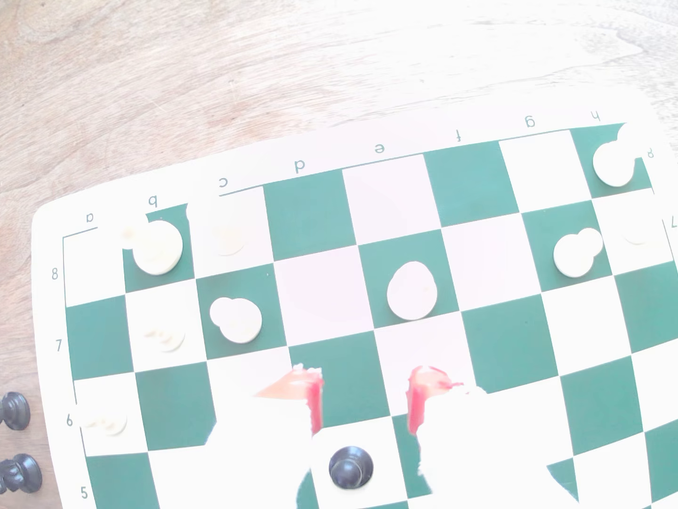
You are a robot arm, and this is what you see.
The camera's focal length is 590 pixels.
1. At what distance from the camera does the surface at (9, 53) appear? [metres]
Somewhere near 0.316m.
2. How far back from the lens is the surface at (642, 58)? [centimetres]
About 26.9cm.
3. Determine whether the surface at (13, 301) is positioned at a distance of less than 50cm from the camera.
Yes
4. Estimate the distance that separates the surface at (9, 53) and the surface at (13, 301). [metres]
That's roughly 0.182m.
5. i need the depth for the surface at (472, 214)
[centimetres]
Around 25.5cm.
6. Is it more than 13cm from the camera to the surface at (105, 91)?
Yes
